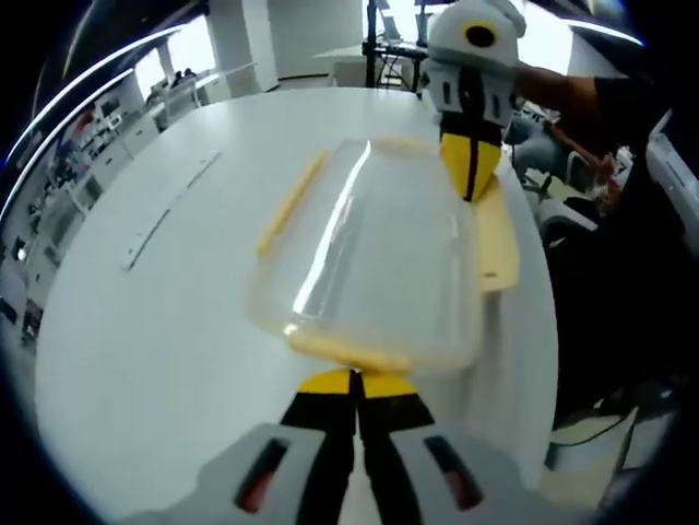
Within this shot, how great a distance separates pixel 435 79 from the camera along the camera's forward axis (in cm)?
14.1

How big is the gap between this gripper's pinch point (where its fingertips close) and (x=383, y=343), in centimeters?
6.4

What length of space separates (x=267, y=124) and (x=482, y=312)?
55.1 cm

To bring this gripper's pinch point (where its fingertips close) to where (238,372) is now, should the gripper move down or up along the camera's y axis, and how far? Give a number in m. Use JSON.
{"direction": "down", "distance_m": 0.046}

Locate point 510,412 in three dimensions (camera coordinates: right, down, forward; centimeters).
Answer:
(14.0, 13.5, 13.6)

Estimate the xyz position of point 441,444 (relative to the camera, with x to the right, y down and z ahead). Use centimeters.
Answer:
(2.5, 5.2, 4.7)

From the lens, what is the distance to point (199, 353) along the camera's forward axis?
0.173m

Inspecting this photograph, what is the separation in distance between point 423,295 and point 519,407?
0.492 feet

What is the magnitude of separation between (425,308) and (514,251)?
0.335 feet

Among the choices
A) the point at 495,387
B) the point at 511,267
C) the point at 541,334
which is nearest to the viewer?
the point at 511,267

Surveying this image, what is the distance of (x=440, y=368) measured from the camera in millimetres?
168

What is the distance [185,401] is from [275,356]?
0.375 ft

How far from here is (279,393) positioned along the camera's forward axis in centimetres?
15.9

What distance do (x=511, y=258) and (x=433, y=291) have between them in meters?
0.101

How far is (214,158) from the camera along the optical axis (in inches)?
14.61

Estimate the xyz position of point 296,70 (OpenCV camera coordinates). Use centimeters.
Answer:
(-115.7, -384.8, 333.0)

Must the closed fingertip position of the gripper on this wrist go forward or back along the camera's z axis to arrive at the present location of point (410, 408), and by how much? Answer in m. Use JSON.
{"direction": "back", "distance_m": 0.056}

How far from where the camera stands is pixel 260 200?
0.284 m

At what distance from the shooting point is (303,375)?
0.551 ft

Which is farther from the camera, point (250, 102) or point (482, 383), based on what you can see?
point (250, 102)

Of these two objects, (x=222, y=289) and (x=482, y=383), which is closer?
(x=482, y=383)

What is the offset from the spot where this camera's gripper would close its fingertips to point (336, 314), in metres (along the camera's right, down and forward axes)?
(-0.012, -0.005, 0.072)

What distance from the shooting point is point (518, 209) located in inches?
10.65

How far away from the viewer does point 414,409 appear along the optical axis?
2.67 inches

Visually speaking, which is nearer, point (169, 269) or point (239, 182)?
point (169, 269)

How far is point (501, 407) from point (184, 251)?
0.394 metres

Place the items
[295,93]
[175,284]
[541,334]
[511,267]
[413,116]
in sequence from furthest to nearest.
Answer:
[295,93] > [413,116] > [175,284] > [541,334] > [511,267]
